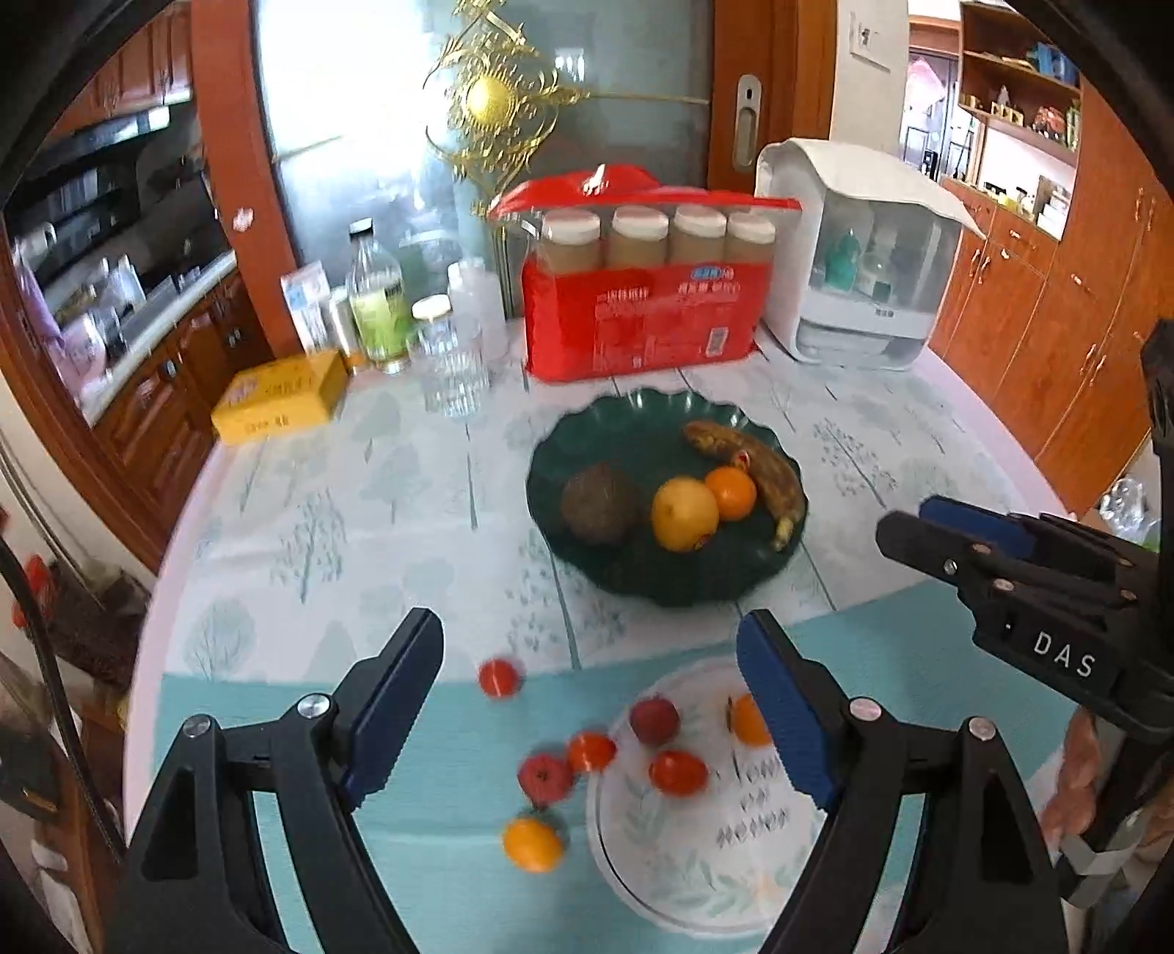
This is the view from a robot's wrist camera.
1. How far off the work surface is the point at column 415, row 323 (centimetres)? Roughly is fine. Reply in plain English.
It's 5cm up.
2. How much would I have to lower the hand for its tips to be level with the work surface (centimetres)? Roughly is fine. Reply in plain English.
The drop is 18cm.
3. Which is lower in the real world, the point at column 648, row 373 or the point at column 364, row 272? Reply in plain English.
It's the point at column 648, row 373.
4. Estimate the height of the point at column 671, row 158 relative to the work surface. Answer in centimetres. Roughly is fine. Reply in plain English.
Its height is 23cm.
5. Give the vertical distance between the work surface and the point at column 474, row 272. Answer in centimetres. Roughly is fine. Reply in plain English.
It's 12cm up.
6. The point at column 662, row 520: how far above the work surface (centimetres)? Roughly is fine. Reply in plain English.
Its height is 4cm.
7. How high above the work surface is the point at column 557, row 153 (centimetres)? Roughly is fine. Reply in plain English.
It's 23cm up.
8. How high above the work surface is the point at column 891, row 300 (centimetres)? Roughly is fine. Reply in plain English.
It's 12cm up.
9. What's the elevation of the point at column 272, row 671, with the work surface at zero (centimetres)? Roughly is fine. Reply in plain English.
Its height is 0cm.
